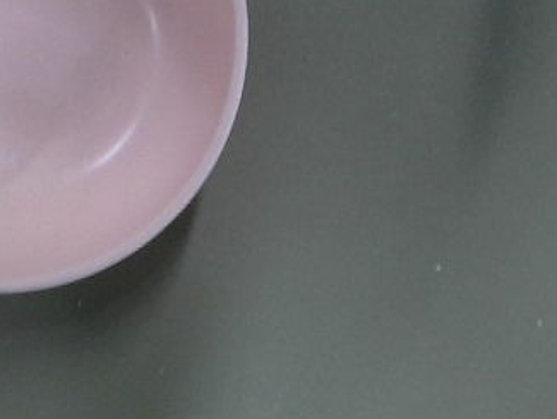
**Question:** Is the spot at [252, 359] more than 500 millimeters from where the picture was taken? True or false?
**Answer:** False.

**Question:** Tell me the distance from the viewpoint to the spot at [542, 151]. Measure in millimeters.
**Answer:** 265

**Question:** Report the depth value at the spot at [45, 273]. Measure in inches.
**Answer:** 8.9

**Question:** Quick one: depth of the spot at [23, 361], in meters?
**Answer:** 0.262

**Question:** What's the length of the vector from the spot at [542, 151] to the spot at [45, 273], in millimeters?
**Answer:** 163

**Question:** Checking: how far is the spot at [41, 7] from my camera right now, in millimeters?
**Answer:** 249

